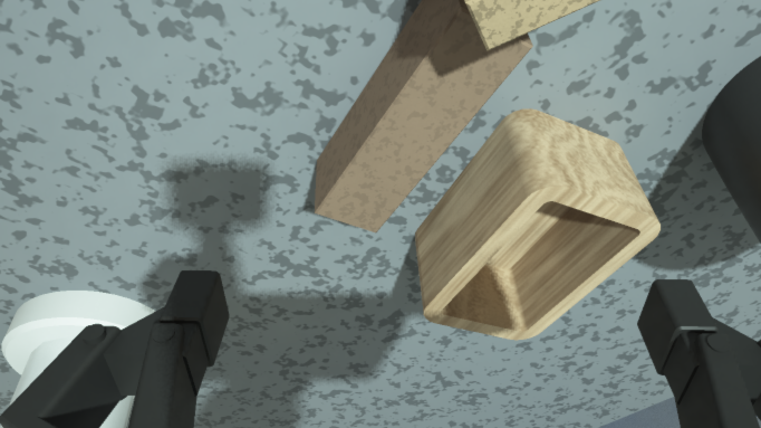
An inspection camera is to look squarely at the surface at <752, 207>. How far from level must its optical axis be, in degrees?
Approx. 1°
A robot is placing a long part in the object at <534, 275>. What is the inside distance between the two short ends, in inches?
Approx. 3 inches
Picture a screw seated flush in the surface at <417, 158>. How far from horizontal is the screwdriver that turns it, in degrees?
Approx. 90°
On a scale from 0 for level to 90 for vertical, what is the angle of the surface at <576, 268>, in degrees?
Approx. 90°
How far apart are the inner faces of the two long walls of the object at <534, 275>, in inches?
Approx. 2 inches
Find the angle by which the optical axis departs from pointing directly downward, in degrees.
Approx. 48°
